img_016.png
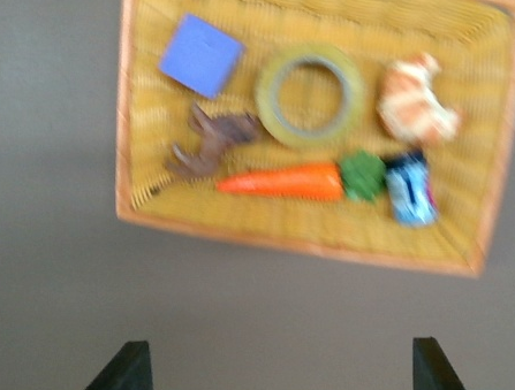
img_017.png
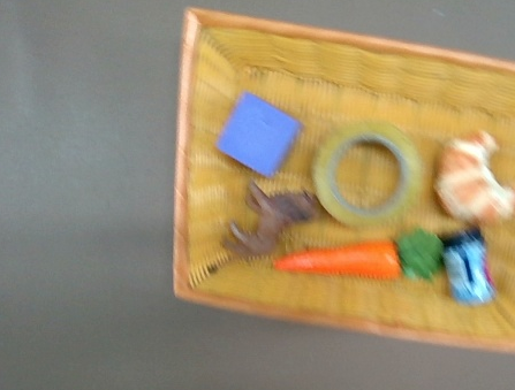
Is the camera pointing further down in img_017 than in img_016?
no
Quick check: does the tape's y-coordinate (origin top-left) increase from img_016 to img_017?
yes
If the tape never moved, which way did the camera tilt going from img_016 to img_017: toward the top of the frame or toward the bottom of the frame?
toward the top of the frame
